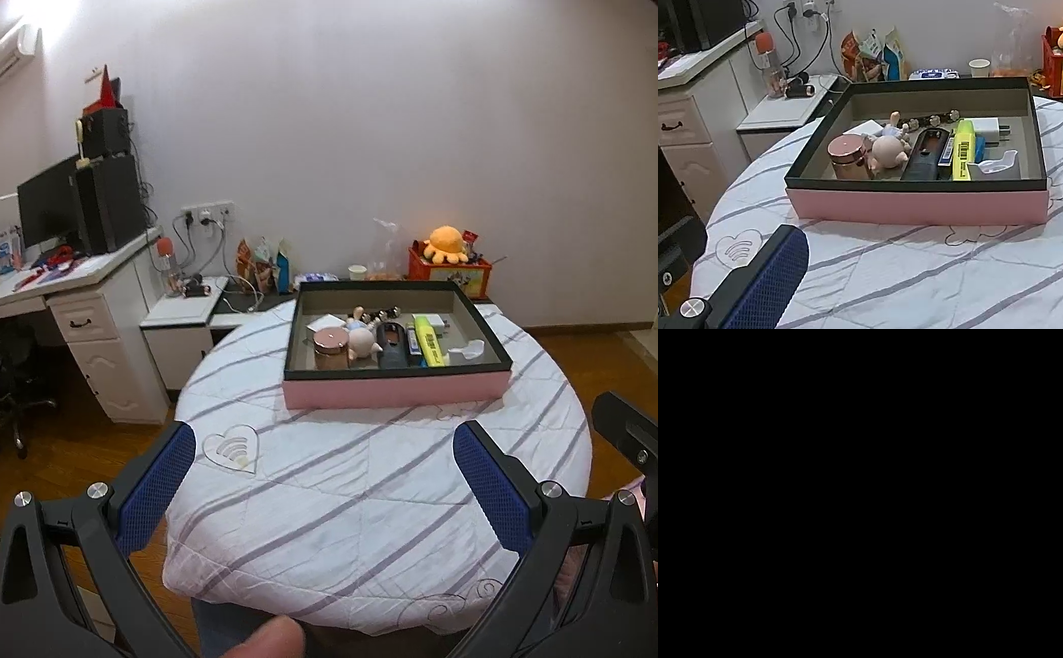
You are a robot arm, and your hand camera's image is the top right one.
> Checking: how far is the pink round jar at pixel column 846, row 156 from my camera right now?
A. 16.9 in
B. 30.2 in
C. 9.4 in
A.
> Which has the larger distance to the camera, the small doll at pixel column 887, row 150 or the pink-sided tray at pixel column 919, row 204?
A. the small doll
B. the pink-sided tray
A.
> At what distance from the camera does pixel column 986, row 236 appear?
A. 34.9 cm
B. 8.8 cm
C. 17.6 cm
A.
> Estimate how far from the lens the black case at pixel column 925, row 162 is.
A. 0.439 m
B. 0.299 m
A.
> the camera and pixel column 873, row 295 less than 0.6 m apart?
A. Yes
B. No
A.
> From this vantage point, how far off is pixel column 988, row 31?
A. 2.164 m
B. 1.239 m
B.
